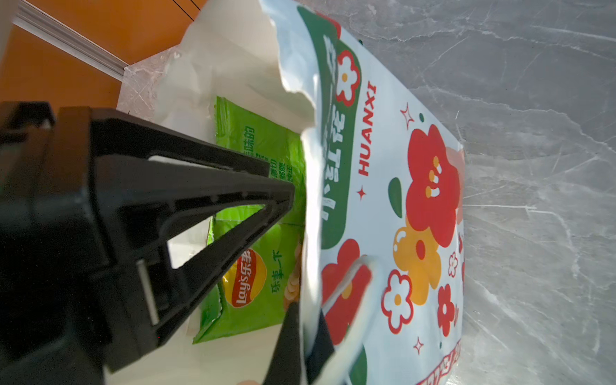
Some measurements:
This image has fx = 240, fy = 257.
sensor-to-point at (422, 119) distance = 18 centimetres
depth to the point at (501, 184) = 27 centimetres
estimated depth of the point at (394, 303) = 15 centimetres
